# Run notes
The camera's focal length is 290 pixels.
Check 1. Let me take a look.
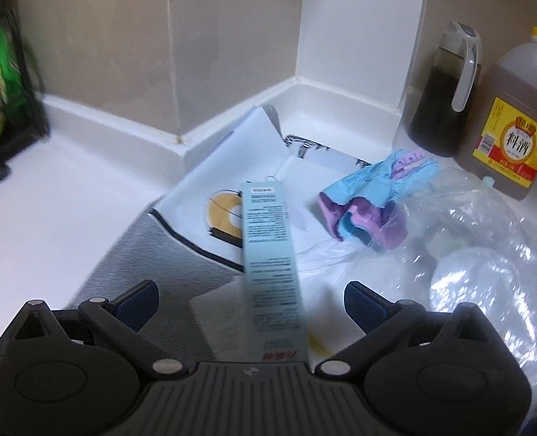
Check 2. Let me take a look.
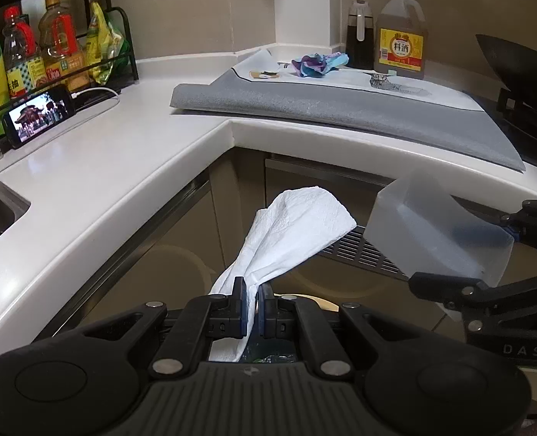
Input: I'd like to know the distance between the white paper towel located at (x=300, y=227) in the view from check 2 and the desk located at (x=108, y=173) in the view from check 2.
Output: 22 cm
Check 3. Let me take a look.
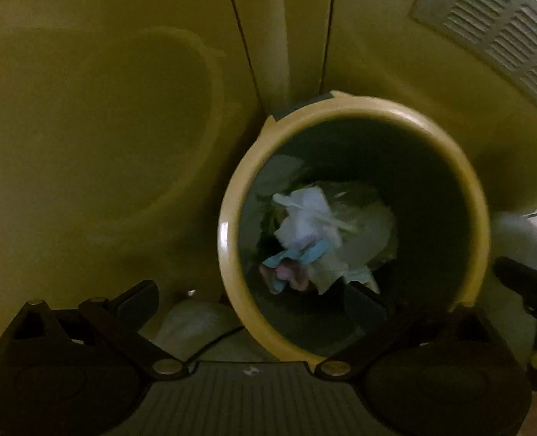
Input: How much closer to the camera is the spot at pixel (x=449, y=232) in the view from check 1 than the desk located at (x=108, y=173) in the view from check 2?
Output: 8 cm
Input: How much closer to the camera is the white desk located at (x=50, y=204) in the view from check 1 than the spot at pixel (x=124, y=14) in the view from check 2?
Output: 29 cm
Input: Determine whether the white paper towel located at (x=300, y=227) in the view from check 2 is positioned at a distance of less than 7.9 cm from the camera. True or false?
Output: false
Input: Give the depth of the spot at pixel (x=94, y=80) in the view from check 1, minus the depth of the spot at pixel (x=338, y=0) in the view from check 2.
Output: -38 cm
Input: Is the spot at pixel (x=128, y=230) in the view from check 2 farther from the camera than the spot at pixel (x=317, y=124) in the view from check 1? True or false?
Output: false
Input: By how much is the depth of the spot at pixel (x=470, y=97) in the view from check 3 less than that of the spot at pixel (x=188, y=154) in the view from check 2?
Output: 9 cm
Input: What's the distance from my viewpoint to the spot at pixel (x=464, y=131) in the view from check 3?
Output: 25 cm
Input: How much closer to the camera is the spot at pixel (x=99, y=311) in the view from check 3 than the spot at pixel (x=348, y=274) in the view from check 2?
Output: 39 cm
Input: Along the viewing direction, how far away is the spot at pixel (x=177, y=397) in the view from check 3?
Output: 5 cm
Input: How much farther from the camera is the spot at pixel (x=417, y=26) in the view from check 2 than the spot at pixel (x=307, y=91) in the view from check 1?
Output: 19 cm
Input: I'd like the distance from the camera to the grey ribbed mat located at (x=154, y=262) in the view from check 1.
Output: 17 cm
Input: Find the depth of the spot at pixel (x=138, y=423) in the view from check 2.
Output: 4 cm
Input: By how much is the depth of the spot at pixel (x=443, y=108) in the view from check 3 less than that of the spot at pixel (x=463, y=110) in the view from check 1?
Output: 5 cm
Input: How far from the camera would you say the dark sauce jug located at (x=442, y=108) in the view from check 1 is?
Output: 31 cm
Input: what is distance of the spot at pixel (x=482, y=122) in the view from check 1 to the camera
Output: 28 cm
